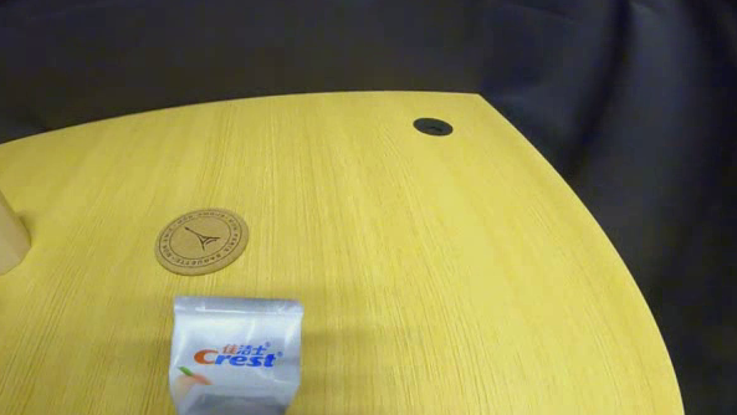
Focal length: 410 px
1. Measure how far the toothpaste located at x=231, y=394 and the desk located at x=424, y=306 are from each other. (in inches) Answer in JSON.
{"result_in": 9.1}
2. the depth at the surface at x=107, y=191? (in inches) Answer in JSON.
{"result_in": 16.4}
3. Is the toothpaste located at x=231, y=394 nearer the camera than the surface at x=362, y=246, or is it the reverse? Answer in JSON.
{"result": "toothpaste located at x=231, y=394"}
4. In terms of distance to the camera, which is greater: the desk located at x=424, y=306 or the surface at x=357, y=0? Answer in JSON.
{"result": "surface at x=357, y=0"}
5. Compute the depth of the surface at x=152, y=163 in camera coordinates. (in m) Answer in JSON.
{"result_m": 0.475}
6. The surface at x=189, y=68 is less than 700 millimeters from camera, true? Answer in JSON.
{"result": true}
